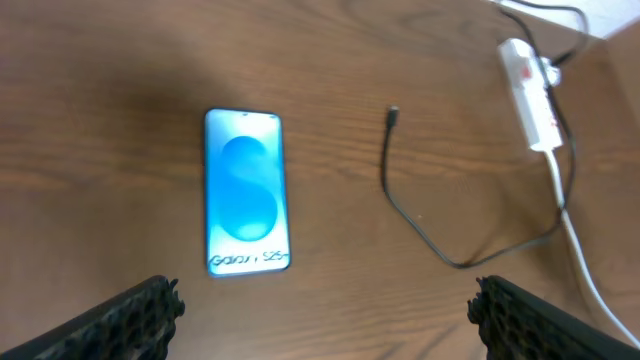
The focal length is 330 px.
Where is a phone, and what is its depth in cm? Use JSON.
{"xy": [245, 189], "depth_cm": 29.9}
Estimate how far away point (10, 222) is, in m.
0.228
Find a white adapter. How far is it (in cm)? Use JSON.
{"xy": [538, 121], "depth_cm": 53.1}
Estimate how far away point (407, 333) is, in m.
0.342
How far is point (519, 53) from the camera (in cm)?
56.3
